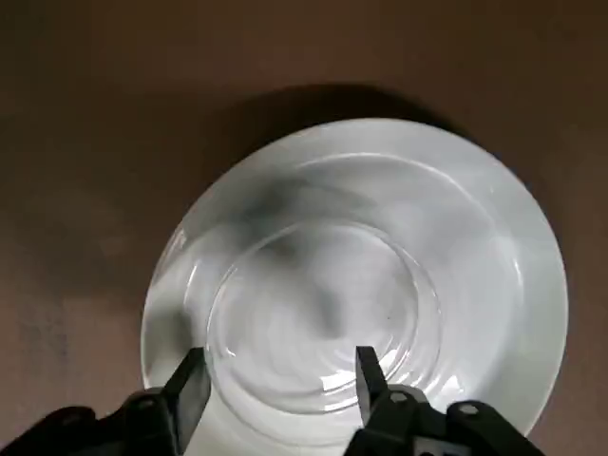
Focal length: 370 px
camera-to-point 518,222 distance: 7 in
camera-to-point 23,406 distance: 6 in
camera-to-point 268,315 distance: 6 in
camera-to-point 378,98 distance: 6 in
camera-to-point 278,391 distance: 7 in
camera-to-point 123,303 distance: 6 in
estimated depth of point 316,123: 6 in
